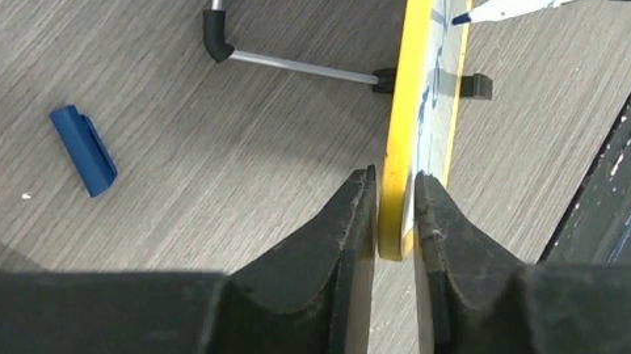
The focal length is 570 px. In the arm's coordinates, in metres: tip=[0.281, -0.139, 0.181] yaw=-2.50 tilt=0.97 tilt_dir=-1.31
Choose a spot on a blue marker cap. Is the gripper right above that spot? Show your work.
Blue marker cap: pixel (89, 157)
Where the gripper would land: (240, 150)
Offset right in the picture ≈ -0.071 m
Offset up in the picture ≈ -0.001 m
Picture right, in the arm's axes = (cos(yaw), sin(yaw)) = (cos(-2.50), sin(-2.50)) = (-0.801, -0.598)
Picture up, in the arm's axes = (-sin(yaw), cos(yaw)) = (0.598, -0.801)
Move = offset right × picture right + offset up × picture up = -0.071 × (-0.801, -0.598) + (-0.001) × (0.598, -0.801) = (0.056, 0.043) m
Target = tip + move = (0.281, -0.139) + (0.056, 0.043) = (0.337, -0.096) m
Distance to move = √(0.056² + 0.043²) = 0.071 m
Lined up (within 0.02 m)? 0.071 ≥ 0.02, so no
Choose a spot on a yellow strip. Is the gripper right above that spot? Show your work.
Yellow strip: pixel (395, 243)
Where the gripper would land: (240, 150)
Offset right in the picture ≈ -0.006 m (measured in the arm's xy plane; from this camera angle, the point appears right of the landing spot)
Offset up in the picture ≈ -0.012 m
Picture right, in the arm's axes = (cos(yaw), sin(yaw)) = (cos(-2.50), sin(-2.50)) = (-0.801, -0.598)
Picture up, in the arm's axes = (-sin(yaw), cos(yaw)) = (0.598, -0.801)
Move = offset right × picture right + offset up × picture up = -0.006 × (-0.801, -0.598) + (-0.012) × (0.598, -0.801) = (-0.002, 0.013) m
Target = tip + move = (0.281, -0.139) + (-0.002, 0.013) = (0.279, -0.126) m
Distance to move = √((-0.002)² + 0.013²) = 0.013 m
Lined up (within 0.02 m)? 0.013 < 0.02, so yes
